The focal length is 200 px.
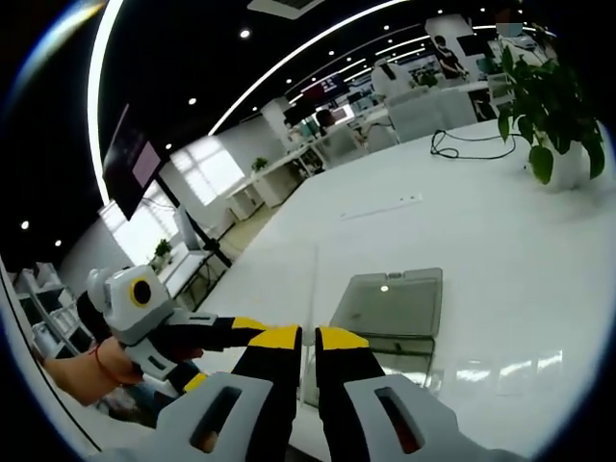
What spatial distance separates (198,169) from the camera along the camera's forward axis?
4.664 metres

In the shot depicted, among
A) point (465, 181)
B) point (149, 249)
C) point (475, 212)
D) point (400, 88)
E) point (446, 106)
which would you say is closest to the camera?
point (475, 212)

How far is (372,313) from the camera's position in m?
0.279

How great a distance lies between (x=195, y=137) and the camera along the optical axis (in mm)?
4637

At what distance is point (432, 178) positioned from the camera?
50.6cm

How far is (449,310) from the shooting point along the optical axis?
0.742ft

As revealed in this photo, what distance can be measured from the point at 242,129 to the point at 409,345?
685.7cm

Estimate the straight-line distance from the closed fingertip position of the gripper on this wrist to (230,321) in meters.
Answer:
0.099

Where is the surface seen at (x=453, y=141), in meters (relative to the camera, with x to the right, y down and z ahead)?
(0.581, -0.374, 0.598)

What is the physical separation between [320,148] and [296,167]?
8.406 feet

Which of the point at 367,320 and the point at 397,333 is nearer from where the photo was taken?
the point at 397,333

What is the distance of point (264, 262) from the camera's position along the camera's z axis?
0.684m

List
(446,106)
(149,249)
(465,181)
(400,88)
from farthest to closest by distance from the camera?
(149,249), (400,88), (446,106), (465,181)

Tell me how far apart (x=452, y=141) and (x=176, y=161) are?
563.6cm

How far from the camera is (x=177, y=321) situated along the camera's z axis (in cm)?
16.8

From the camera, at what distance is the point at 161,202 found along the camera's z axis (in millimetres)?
3921

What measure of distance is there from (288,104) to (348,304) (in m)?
6.488

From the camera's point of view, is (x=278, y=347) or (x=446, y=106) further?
(x=446, y=106)

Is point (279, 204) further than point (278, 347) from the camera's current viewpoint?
Yes

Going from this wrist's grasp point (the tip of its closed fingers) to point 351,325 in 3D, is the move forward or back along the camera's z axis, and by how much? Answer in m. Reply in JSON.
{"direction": "forward", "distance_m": 0.152}

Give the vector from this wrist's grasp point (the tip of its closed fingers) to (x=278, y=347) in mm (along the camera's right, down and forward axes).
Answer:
(-18, -10, -43)

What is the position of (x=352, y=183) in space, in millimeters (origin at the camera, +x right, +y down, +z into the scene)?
(183, -215, 809)

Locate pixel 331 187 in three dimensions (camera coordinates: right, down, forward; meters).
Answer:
(0.105, -0.220, 0.909)

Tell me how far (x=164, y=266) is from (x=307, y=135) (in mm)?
3294

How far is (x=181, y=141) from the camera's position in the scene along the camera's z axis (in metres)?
4.291

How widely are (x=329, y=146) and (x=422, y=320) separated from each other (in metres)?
2.003

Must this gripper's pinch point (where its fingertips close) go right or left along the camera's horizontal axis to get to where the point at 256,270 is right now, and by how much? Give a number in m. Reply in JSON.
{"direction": "left", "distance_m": 0.178}
